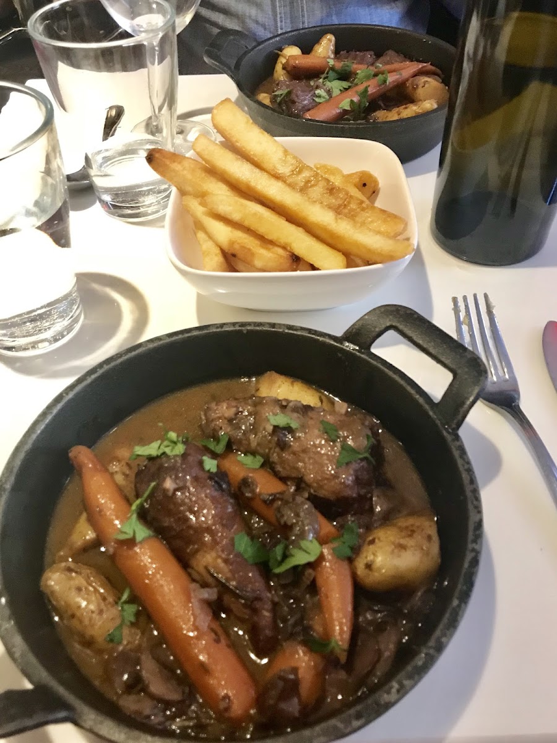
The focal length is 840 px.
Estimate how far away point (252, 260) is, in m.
0.408
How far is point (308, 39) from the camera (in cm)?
61.8
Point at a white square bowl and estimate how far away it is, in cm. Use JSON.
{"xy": [301, 282], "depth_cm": 40.0}
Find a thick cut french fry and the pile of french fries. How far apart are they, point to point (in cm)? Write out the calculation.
Thick cut french fry: at (301, 207), depth ≈ 40.9 cm
Pile of french fries: at (275, 204), depth ≈ 41.6 cm
Gap across the image ≈ 1.3 cm
Depth gap = 41.6 - 40.9 = 0.7 cm
Straight-line distance = √(gap across the image² + depth gap²) = √(1.3² + 0.7²) = 1.5 cm
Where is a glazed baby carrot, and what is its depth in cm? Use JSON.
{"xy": [168, 595], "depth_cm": 31.7}
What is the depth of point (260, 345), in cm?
38.1
